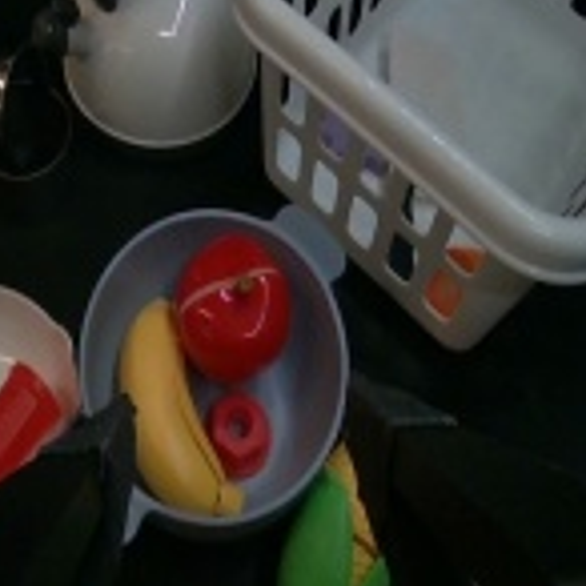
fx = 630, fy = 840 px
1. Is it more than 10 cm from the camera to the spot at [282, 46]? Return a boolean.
True
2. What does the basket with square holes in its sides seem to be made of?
It seems to be made of light-coloured plastic.
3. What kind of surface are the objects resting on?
A dark, black surface
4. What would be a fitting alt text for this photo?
A toy banana, a red toy apple and a small red ring-shaped object sit in a grey bowl beside a plastic basket.
